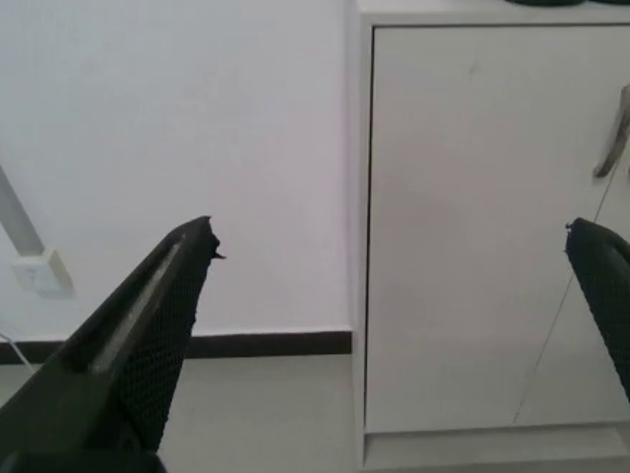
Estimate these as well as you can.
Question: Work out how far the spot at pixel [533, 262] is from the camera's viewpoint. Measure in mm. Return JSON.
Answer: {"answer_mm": 441}

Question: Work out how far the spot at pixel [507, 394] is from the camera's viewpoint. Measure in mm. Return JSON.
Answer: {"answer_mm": 587}

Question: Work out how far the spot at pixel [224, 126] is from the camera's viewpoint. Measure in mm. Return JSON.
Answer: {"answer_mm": 620}

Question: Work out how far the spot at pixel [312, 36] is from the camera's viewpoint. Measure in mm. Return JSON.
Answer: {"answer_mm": 553}

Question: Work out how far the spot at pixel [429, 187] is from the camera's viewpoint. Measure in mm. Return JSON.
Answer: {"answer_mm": 386}

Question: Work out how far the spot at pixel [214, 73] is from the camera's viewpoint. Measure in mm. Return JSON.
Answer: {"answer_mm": 581}

